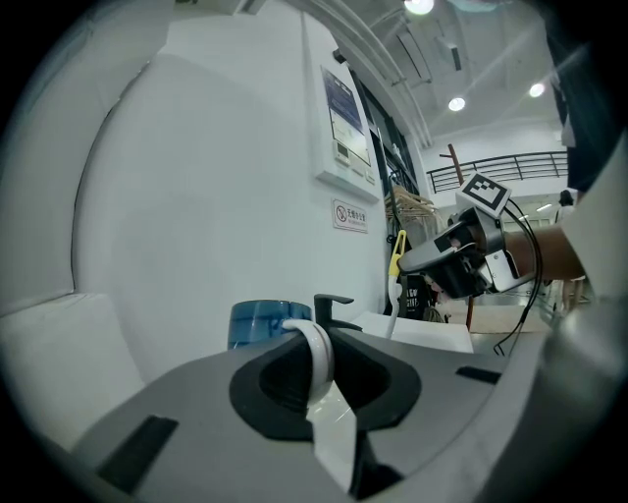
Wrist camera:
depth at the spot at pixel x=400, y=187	88.7 centimetres
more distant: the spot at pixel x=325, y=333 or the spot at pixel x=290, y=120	The spot at pixel x=290, y=120
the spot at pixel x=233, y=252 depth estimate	29.2 centimetres
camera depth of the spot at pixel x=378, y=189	74.3 centimetres
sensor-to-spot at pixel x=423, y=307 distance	62.0 centimetres
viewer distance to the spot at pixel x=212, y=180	26.2 centimetres
